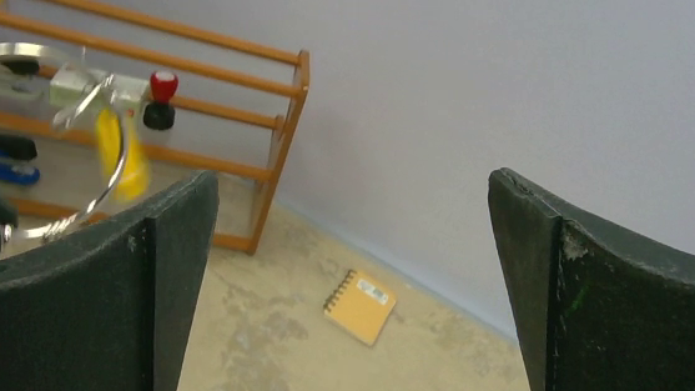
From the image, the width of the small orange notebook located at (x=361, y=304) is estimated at 3.3 inches.
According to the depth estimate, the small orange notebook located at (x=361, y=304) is 28.4 inches from the camera.
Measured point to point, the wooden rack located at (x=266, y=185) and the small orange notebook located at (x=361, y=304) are 8.9 inches apart.
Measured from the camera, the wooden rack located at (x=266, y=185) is 26.9 inches away.
